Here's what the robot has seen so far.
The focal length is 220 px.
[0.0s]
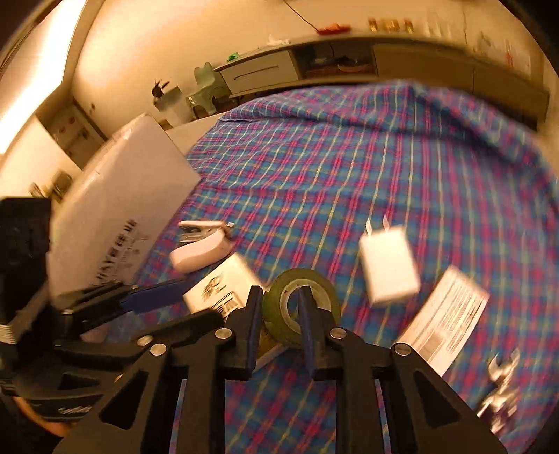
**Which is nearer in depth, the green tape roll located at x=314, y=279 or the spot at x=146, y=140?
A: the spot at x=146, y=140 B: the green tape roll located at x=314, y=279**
B: the green tape roll located at x=314, y=279

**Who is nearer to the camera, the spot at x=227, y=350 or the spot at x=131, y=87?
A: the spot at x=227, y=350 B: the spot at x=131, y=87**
A: the spot at x=227, y=350

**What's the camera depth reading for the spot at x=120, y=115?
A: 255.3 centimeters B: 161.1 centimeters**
A: 255.3 centimeters

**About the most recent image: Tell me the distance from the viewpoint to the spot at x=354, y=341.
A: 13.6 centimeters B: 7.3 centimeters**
B: 7.3 centimeters

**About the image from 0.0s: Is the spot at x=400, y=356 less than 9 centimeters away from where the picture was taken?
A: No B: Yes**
B: Yes

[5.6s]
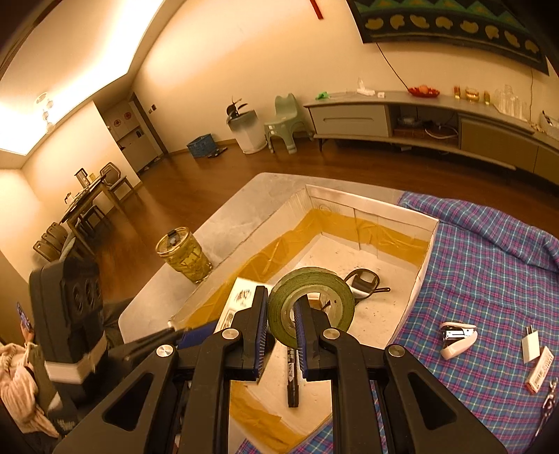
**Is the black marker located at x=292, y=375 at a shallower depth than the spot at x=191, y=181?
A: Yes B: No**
A: Yes

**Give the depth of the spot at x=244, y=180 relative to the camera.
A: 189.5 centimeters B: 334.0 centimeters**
A: 189.5 centimeters

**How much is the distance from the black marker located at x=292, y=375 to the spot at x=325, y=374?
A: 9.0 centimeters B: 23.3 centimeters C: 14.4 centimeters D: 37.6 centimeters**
B: 23.3 centimeters

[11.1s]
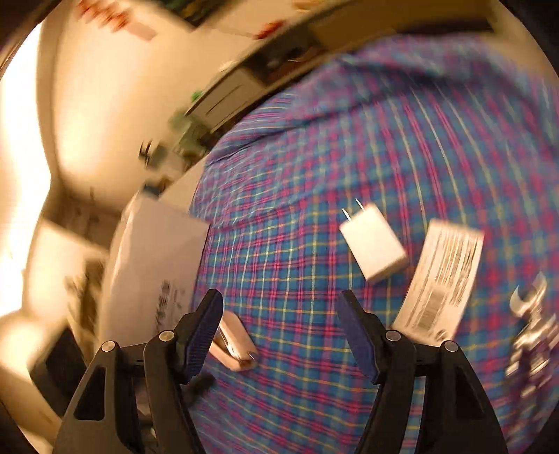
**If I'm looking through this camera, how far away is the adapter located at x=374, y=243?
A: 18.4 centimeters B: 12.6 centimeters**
B: 12.6 centimeters

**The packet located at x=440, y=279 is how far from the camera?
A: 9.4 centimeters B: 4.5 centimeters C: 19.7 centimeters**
A: 9.4 centimeters

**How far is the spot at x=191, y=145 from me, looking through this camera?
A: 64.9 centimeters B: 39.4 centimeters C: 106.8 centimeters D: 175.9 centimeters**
D: 175.9 centimeters

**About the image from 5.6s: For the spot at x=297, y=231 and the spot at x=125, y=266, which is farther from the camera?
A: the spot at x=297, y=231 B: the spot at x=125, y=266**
B: the spot at x=125, y=266

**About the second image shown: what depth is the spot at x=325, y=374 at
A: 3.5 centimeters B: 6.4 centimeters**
B: 6.4 centimeters

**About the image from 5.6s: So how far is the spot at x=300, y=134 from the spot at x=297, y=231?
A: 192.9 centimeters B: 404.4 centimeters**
A: 192.9 centimeters

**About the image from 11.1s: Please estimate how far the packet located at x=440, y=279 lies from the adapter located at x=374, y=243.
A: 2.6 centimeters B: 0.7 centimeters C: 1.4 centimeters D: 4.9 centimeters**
D: 4.9 centimeters

